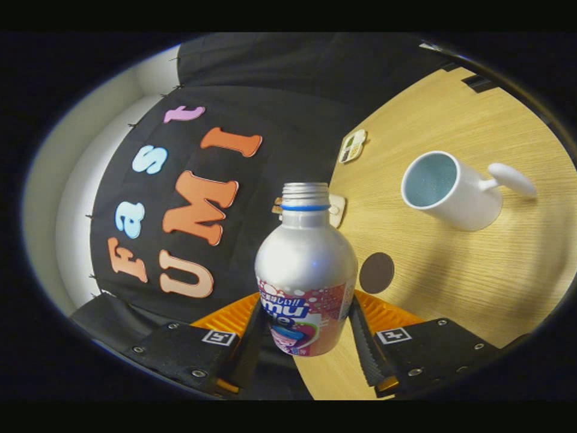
The camera sees pixel (296, 302) at a depth of 9.7 centimeters.
The distance from the camera to pixel (373, 190) is 39.4 centimeters.
Pixel (311, 346) lies at roughly 10.8 centimeters from the camera.
The 3D distance between pixel (326, 300) and pixel (373, 190) comes to 35.8 centimeters.
